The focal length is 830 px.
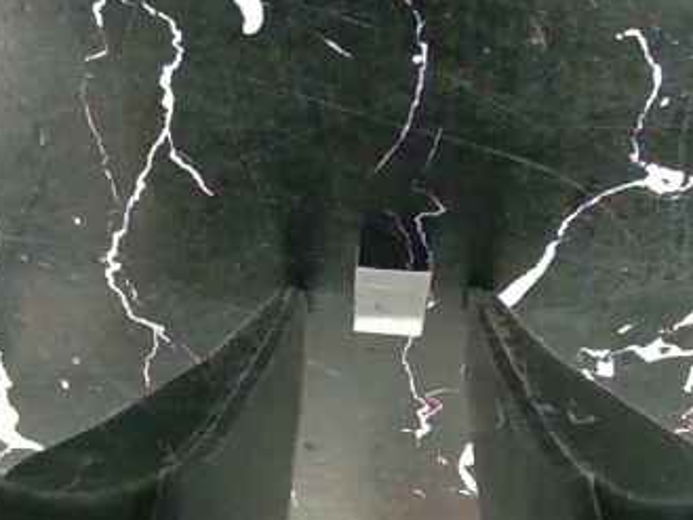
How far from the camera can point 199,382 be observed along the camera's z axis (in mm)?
102

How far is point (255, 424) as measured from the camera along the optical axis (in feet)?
0.317

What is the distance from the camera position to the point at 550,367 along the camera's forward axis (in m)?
0.107

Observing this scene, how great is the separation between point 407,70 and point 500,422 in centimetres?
5.0

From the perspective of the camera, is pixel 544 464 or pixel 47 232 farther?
pixel 47 232

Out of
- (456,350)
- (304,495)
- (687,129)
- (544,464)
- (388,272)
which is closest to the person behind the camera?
(544,464)

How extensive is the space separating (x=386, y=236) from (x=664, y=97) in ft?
0.163

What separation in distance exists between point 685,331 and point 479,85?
68 mm

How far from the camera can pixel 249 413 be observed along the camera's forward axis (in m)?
0.095

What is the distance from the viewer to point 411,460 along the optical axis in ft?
0.619

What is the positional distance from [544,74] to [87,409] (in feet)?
0.406

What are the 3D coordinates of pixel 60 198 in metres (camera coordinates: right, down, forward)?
(-0.047, -0.010, 0.139)

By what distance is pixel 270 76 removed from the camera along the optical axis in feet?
0.388

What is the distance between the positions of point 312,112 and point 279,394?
0.041 m

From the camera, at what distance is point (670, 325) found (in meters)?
0.149

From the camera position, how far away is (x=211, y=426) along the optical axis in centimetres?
8.8

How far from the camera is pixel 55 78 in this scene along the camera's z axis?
122mm

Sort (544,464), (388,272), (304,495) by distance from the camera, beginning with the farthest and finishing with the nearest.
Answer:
(304,495) → (388,272) → (544,464)

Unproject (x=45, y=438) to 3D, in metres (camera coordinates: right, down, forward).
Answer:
(-0.068, 0.040, 0.194)

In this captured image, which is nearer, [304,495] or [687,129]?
[687,129]

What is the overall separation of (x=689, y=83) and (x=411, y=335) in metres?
0.067

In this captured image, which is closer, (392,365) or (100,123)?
(100,123)

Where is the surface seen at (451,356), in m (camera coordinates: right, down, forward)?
(0.021, 0.019, 0.161)
